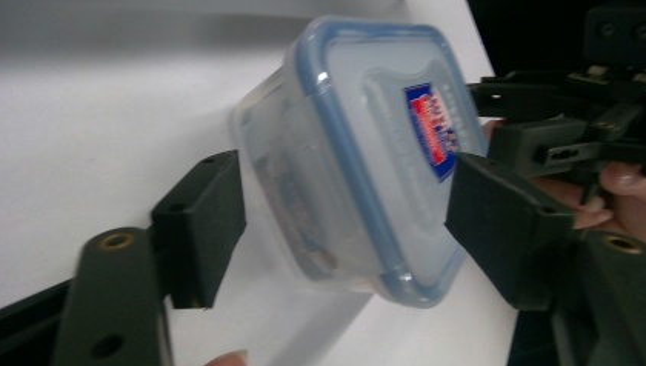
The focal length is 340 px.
The camera's distance to pixel (269, 143) is greater than its distance to pixel (13, 191) by 0.03 m.
The 3D distance between pixel (479, 163) and pixel (73, 91) comes to 0.11 m.
Pixel (13, 191) and pixel (166, 111) sit about 0.05 m from each other.
Looking through the camera, pixel (479, 163) is about 0.09 m away.
The estimated depth of pixel (323, 171) from the camera is 0.09 m.
Pixel (245, 340) is at a depth of 0.11 m.
The camera is separated from pixel (73, 91) by 0.09 m.
